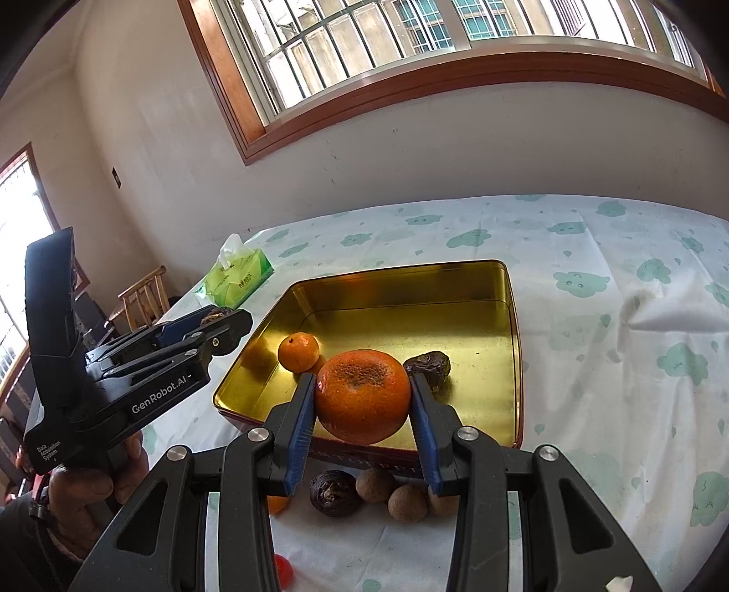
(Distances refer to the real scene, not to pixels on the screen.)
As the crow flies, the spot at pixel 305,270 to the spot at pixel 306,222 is 281 mm.
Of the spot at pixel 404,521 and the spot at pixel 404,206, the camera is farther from the spot at pixel 404,206.
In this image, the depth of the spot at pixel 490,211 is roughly 415 mm.
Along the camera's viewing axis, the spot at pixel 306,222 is 692 mm out.
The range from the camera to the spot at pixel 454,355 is 230 mm.
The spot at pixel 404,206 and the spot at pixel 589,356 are 458 mm apart.
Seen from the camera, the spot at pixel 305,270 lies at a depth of 466 mm.
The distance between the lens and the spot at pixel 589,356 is 169 mm.
